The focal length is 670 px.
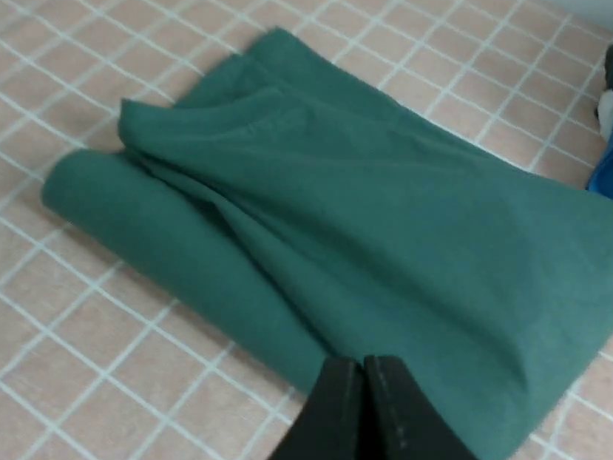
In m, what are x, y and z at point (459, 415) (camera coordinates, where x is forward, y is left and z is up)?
(0.367, -0.085, -0.103)

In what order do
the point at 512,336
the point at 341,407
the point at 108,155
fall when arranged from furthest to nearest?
1. the point at 108,155
2. the point at 512,336
3. the point at 341,407

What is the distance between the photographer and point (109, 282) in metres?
0.45

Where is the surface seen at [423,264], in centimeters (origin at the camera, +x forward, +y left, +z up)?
(40.8, -7.2, -2.1)

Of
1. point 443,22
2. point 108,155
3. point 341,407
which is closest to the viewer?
point 341,407

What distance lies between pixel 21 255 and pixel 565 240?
0.36 meters

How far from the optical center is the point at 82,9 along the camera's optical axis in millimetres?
607

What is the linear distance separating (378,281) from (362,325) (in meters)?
0.04

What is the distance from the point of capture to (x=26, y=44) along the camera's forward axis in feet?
1.90

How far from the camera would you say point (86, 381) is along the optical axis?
0.41 m

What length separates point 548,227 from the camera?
424mm

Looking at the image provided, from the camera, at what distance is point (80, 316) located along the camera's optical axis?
17.04 inches

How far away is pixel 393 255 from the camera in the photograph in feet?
1.35

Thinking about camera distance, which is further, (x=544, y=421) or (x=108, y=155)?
(x=108, y=155)

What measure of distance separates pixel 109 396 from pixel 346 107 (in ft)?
0.90

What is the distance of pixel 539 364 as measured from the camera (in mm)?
383

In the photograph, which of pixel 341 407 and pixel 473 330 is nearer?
pixel 341 407

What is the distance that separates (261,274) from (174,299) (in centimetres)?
6.3

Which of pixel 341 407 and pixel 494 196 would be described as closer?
pixel 341 407

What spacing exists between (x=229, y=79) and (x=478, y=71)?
0.697ft

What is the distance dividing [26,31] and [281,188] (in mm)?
304

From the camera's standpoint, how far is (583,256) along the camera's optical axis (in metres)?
0.42

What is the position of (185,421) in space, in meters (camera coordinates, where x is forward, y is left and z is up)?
(0.390, 0.069, -0.110)
